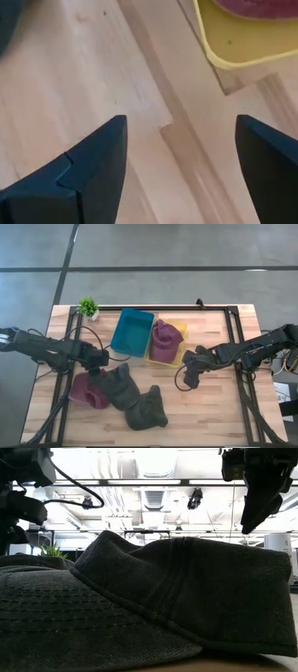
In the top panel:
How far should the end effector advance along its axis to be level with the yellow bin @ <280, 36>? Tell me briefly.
About 130 mm.

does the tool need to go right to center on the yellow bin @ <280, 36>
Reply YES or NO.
YES.

